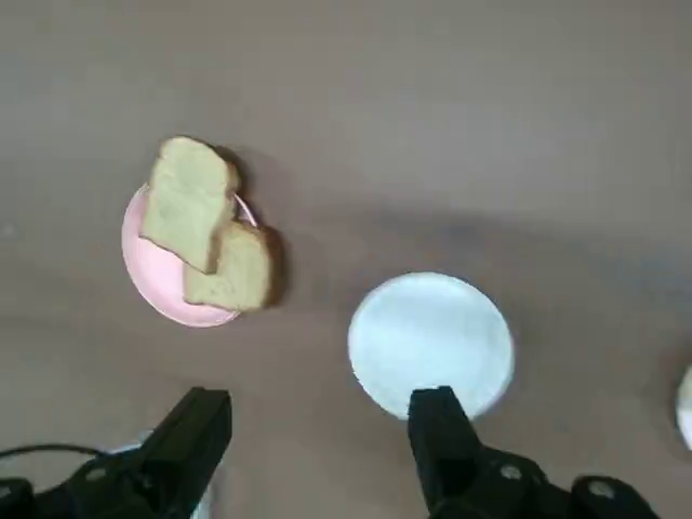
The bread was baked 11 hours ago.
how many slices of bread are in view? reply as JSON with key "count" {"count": 2}
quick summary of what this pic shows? Two slices of bread rest on a pink plate near a white round plate on a brownish surface, with black gripper fingers at the bottom edge.
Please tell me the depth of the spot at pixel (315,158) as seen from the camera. 19.2 inches
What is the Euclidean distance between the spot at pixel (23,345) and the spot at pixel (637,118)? 34.9 inches
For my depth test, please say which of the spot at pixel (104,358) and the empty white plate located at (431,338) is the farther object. The spot at pixel (104,358)
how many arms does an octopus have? An octopus has eight arms.
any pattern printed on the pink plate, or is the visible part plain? The visible part of the pink plate is plain, with no printed pattern.
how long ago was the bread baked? 11 hours ago
